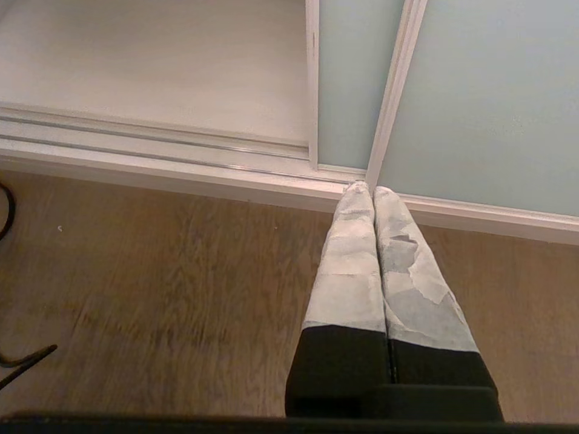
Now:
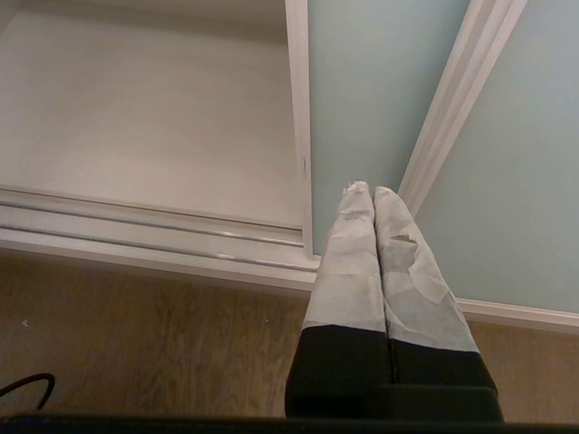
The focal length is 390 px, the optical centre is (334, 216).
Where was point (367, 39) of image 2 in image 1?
out of view
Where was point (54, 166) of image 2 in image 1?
[83, 91]
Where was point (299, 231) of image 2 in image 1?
[306, 148]
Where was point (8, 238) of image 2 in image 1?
[44, 151]
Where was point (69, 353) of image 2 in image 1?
[99, 252]
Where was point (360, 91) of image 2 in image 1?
out of view
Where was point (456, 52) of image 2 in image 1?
out of view
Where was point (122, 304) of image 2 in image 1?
[145, 213]
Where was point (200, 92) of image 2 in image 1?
[213, 30]
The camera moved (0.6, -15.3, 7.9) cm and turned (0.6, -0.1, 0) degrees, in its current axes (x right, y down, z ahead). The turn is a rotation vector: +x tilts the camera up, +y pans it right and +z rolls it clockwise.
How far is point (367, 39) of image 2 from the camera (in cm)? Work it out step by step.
Same point in image 1: out of view, so can't triangulate
Depth by eye ≈ 24.6 cm
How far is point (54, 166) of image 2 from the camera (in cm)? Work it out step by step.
Same point in image 1: (83, 91)
Lens distortion: small
Corrected for the turn = (83, 91) rotated by (-0.6, 0.1, 0) degrees = (85, 96)
Shift in y = 96 − 166 = -70 px
Pixels from centre = 96 − 216 = -120 px
Depth = (focal length × move down − pixels from centre × move ahead) ÷ shift = (390 × (-15.3) − (-120) × 7.9) ÷ (-70) = (-5967 − (-948)) ÷ (-70) = -5019 ÷ (-70) = 71.7 cm
